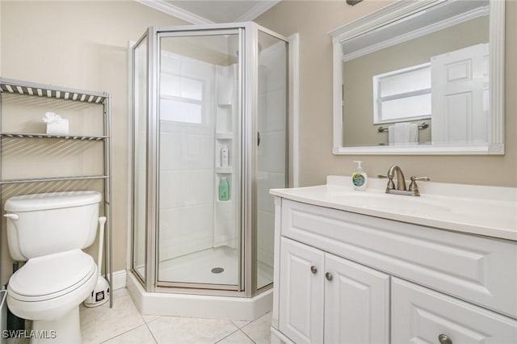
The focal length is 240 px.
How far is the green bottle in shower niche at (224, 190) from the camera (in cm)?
194.4
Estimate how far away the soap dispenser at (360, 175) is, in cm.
141.6
